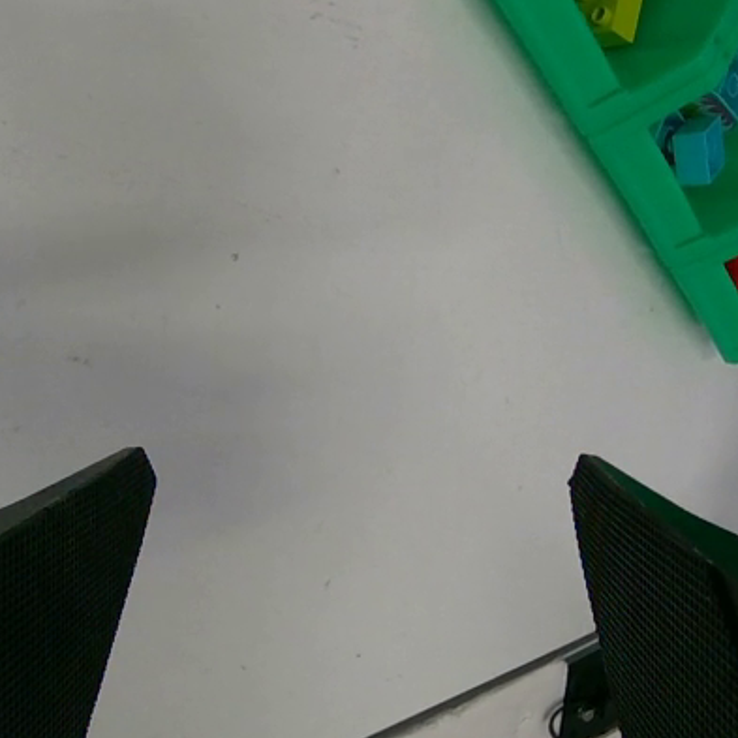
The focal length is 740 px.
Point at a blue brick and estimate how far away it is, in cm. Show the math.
Pixel: (697, 141)
Edge pixels: (698, 117), (698, 184)
Size in the image = 184 − 117 = 67 px
True size ≈ 4.0 cm
Distance from the camera = focal length × true size ÷ size in the image = 740 × 4.0 ÷ 67 = 44.2 cm
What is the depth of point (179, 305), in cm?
30.7
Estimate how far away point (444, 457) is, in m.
0.421
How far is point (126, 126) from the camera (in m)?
0.279
